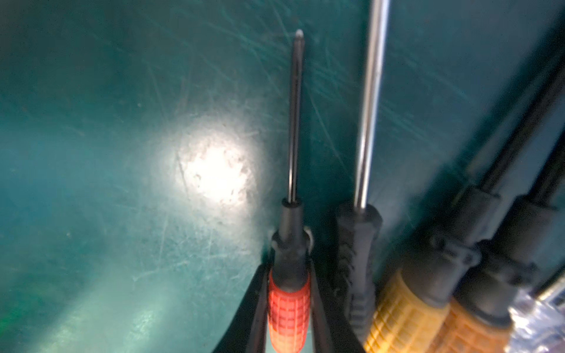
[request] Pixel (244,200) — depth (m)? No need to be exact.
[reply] 0.08 m
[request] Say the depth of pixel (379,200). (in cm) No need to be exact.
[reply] 8 cm
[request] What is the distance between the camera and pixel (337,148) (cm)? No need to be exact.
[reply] 7 cm
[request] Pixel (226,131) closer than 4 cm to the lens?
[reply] no
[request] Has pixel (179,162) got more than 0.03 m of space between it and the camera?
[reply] yes
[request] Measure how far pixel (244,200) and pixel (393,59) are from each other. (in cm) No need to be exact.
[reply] 7 cm
